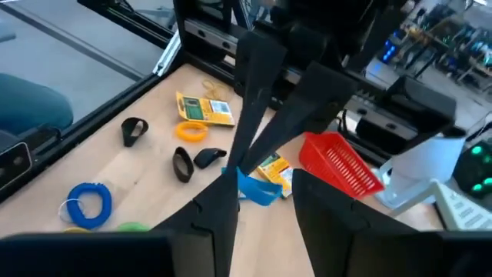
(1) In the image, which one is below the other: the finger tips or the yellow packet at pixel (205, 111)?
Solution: The finger tips
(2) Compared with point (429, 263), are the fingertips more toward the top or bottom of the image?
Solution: Top
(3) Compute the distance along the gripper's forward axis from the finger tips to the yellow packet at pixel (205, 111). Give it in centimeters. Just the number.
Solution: 37.5
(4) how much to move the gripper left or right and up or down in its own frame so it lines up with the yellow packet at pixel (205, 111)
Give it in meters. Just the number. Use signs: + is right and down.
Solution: [-0.087, 0.066]
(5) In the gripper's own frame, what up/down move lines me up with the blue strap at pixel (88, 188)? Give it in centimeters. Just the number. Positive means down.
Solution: 10.2
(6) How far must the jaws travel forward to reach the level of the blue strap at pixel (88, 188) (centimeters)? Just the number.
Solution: 15.6
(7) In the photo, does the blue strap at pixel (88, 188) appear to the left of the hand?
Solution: Yes
